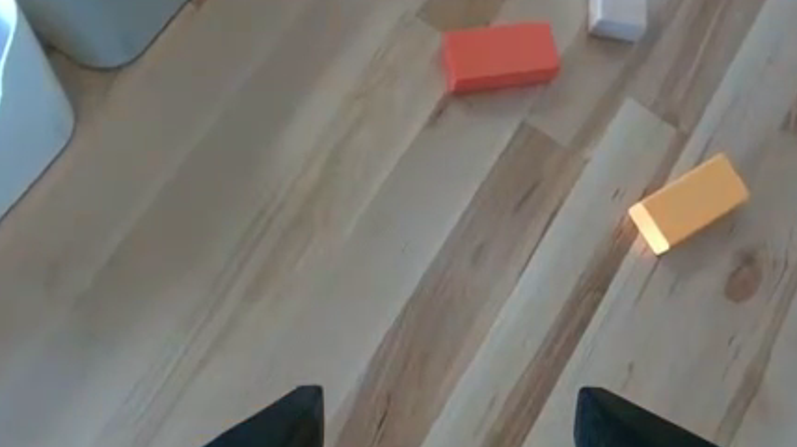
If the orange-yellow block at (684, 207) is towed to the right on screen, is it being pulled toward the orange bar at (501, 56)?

no

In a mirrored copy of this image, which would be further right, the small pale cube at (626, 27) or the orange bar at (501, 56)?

the orange bar

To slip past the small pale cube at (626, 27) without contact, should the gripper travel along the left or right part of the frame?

left

